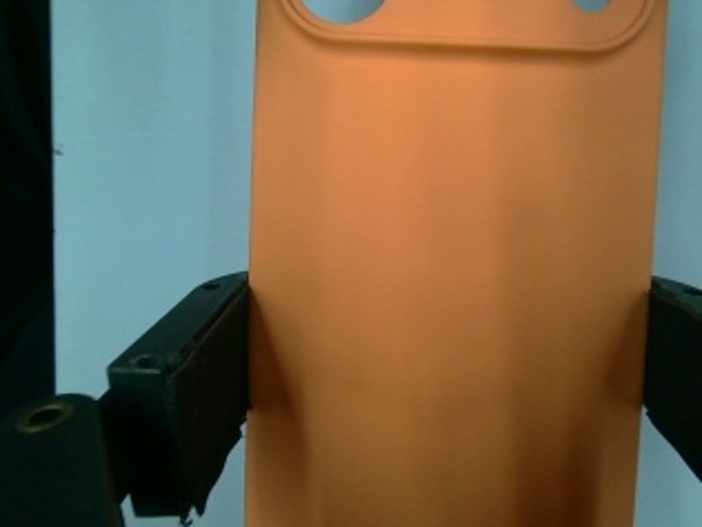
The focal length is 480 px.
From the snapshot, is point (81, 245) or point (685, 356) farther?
point (81, 245)

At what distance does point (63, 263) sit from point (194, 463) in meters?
0.125

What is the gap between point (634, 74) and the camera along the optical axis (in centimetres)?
7.3

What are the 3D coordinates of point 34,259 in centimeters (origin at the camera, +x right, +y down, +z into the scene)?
(-16.6, -0.2, 26.9)

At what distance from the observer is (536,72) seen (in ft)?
0.244

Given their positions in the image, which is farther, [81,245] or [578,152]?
[81,245]

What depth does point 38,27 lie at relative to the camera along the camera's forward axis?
0.880ft

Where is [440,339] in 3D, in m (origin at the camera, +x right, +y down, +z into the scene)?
(0.015, 0.012, 0.078)

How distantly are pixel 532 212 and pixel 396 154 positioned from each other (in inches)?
0.94

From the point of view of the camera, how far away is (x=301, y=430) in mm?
80

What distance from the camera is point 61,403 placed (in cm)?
5.8

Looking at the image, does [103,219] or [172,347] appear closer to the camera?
[172,347]

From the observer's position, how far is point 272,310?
81 mm

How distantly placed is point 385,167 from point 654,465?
149 mm

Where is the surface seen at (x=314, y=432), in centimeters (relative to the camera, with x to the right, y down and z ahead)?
(-0.6, 2.8, 8.0)

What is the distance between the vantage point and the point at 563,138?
7.5cm

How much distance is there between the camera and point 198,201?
0.164m

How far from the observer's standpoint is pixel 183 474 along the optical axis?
6.1 centimetres

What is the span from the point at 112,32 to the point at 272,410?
150 millimetres

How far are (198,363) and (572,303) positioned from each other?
0.057m

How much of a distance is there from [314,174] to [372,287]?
20 millimetres
